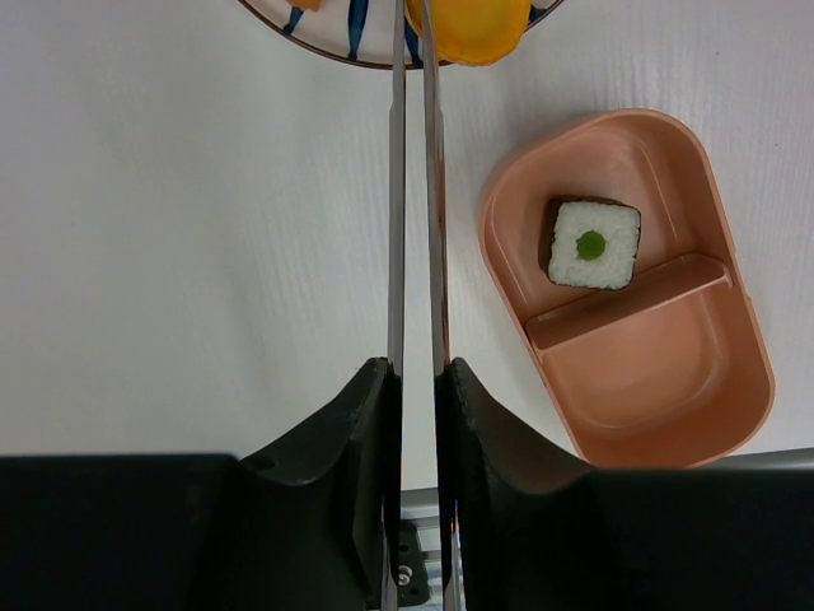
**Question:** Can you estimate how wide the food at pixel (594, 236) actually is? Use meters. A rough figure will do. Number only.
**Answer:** 0.04

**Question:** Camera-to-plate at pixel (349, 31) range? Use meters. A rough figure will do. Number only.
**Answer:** 0.22

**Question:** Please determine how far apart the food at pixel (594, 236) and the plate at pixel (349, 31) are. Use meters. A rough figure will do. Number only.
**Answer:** 0.15

